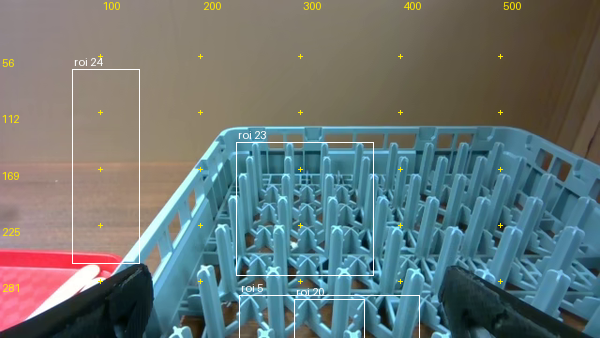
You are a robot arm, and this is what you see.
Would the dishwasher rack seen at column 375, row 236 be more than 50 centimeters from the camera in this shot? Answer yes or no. no
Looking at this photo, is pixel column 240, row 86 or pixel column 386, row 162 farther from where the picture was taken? pixel column 240, row 86
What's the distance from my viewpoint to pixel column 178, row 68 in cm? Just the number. 55.8
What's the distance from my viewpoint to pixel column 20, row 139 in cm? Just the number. 62.1
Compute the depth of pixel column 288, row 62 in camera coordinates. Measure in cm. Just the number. 55.2
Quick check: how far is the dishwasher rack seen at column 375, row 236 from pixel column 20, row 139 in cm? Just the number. 72.8
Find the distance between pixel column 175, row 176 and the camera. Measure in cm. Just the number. 56.9
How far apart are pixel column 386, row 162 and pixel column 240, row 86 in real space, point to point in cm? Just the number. 30.0
